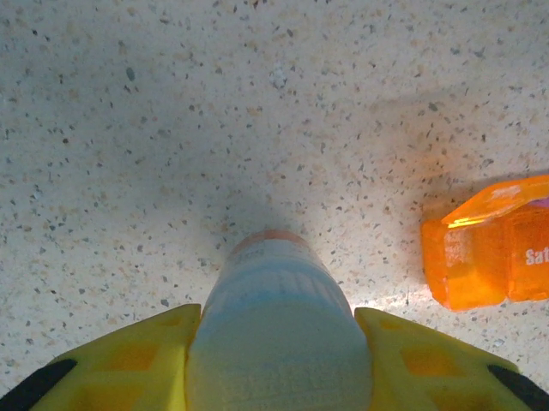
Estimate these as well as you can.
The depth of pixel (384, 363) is 6 cm.
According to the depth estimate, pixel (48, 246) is 15 cm from the camera.
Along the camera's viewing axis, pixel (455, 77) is 15 cm out.
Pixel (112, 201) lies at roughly 15 cm from the camera.
